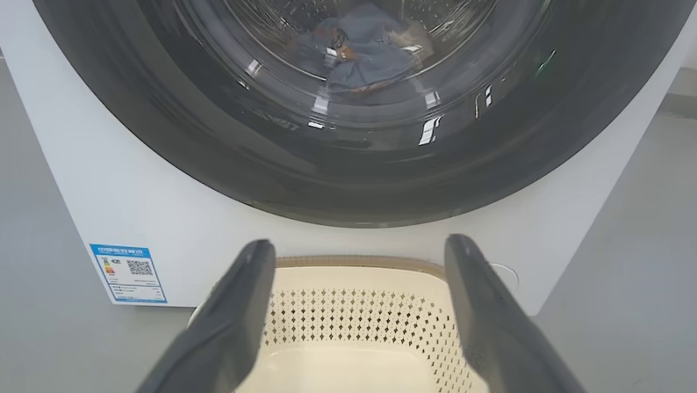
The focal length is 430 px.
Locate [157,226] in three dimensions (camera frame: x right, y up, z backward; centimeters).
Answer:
(-20.9, -3.3, -48.1)

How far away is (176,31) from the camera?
0.342 metres

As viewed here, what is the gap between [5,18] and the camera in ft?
1.096

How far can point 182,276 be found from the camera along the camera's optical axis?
0.534 meters

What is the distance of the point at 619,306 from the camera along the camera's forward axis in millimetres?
649

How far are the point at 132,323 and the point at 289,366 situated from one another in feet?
0.698

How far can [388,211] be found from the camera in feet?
1.359

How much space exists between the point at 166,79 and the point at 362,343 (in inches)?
15.72

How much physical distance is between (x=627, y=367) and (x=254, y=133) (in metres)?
0.576

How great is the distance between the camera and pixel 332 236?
49.5 centimetres

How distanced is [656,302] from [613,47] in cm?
53.2

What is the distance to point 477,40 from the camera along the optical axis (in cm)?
38.6

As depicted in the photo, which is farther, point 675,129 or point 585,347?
point 675,129

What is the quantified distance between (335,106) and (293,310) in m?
0.267

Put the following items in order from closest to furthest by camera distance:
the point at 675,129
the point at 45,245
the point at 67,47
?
1. the point at 67,47
2. the point at 45,245
3. the point at 675,129

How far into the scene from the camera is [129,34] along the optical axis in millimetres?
326

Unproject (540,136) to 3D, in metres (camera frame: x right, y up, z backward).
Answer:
(0.166, 0.051, -0.361)

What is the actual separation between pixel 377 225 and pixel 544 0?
0.249 metres

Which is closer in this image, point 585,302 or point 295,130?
point 295,130

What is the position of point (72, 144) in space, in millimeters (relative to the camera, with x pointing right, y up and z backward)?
(-262, 49, -412)

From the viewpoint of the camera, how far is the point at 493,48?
14.68 inches

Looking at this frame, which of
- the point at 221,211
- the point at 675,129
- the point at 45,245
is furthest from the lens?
the point at 675,129
